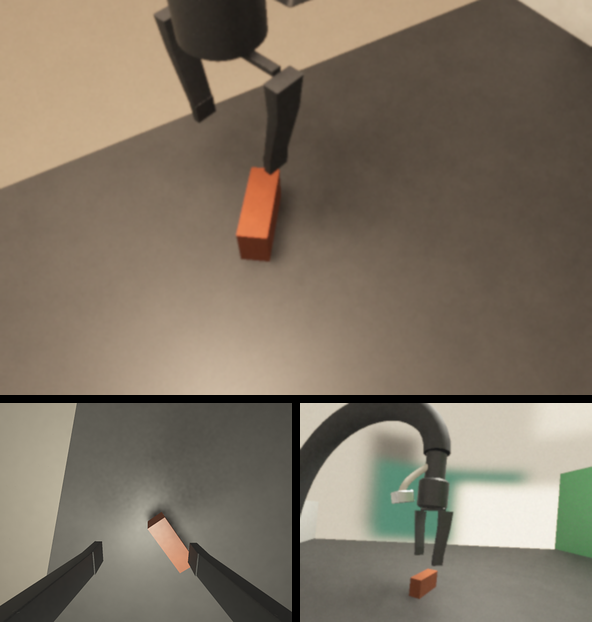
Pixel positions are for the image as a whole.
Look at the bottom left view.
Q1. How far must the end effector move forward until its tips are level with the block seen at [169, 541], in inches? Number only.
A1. 1.8

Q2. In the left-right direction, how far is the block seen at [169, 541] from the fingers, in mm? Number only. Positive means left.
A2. -33

